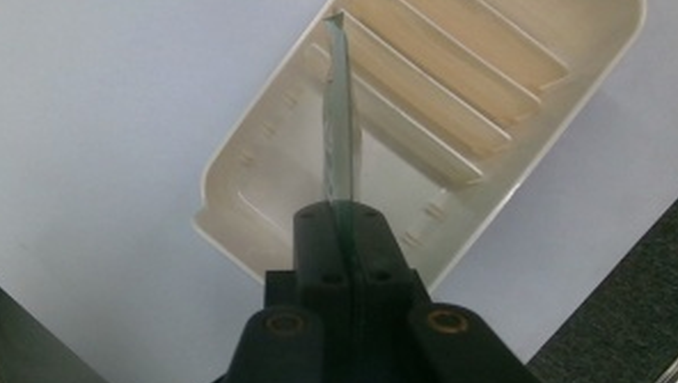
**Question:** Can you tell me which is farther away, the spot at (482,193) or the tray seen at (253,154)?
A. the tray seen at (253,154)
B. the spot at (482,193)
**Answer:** A. the tray seen at (253,154)

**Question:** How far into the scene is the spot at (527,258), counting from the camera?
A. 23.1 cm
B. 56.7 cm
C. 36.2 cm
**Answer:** C. 36.2 cm

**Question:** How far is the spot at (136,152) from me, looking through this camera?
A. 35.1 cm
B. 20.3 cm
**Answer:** A. 35.1 cm

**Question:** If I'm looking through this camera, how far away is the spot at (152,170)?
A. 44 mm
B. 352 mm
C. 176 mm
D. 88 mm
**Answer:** B. 352 mm

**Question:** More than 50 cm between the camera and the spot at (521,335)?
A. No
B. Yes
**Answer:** A. No

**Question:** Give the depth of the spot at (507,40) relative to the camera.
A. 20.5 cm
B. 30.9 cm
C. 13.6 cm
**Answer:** B. 30.9 cm

